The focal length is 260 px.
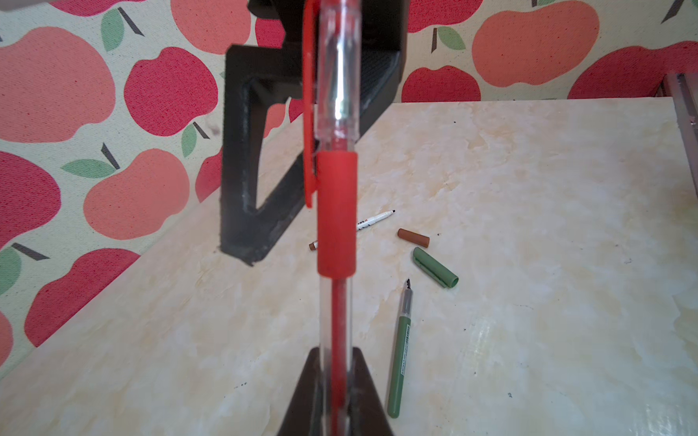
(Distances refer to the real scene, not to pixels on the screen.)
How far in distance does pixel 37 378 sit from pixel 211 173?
414 mm

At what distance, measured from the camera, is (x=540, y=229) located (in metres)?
0.316

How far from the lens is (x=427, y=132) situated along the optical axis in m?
0.511

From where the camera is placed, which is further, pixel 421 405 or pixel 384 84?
pixel 421 405

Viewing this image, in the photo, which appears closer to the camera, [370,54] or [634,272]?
[370,54]

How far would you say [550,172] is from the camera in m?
0.368

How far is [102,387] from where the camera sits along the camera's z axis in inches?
12.49

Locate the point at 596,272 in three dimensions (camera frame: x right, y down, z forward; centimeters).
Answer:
(23.7, 4.8, 27.1)

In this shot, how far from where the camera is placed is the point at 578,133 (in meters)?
0.406

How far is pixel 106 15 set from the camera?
1.356ft

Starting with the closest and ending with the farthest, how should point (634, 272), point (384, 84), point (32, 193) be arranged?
point (384, 84) < point (634, 272) < point (32, 193)

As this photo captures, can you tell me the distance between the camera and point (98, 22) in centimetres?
40.7

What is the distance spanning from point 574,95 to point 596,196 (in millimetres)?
300

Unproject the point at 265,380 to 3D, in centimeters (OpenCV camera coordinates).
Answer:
(-8.8, 15.8, 27.7)

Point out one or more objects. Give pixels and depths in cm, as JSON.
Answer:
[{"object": "red pen", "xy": [337, 222], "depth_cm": 6.1}, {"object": "white pen", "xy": [374, 218], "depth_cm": 38.2}, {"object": "red cap", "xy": [337, 59], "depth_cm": 5.7}]

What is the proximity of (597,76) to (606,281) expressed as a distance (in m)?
0.411

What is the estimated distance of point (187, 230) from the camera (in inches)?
19.64

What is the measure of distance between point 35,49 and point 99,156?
0.516ft
